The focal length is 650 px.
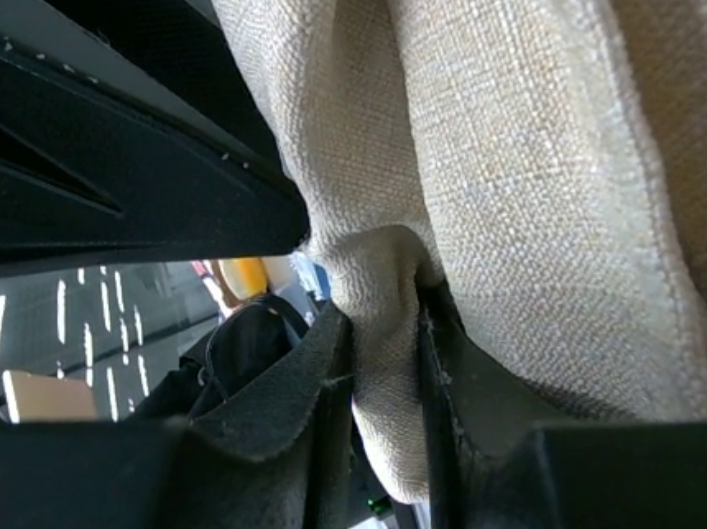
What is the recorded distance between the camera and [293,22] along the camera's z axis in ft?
0.318

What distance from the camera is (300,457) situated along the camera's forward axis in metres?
0.080

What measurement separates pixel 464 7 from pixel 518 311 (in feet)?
0.158

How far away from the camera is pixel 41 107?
0.333 feet

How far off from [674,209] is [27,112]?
0.316 feet

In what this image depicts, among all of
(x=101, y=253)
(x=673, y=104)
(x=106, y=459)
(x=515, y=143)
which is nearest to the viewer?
(x=106, y=459)

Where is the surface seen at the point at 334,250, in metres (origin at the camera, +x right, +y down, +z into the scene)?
(-0.003, -0.003, 0.123)

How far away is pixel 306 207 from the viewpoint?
11.2 cm

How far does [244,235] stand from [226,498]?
0.232 ft

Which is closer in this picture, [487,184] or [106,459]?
[106,459]

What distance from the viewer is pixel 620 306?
8.7 cm

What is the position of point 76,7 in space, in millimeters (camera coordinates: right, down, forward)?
(-62, -57, 143)

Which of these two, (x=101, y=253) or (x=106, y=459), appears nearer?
(x=106, y=459)

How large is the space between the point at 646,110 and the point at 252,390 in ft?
0.214

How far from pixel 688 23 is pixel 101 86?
8.2cm

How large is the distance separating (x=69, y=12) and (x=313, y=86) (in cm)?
7.4

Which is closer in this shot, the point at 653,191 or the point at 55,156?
the point at 653,191

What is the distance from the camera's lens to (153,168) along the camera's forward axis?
0.108 metres

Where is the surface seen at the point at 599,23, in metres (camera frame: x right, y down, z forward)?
(0.028, -0.027, 0.069)

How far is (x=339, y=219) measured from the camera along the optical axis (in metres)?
0.118

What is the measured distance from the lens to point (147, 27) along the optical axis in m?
0.142

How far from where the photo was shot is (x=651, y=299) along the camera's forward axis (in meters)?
0.078

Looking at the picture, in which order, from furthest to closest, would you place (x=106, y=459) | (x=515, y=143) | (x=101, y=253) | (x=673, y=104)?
1. (x=101, y=253)
2. (x=515, y=143)
3. (x=673, y=104)
4. (x=106, y=459)
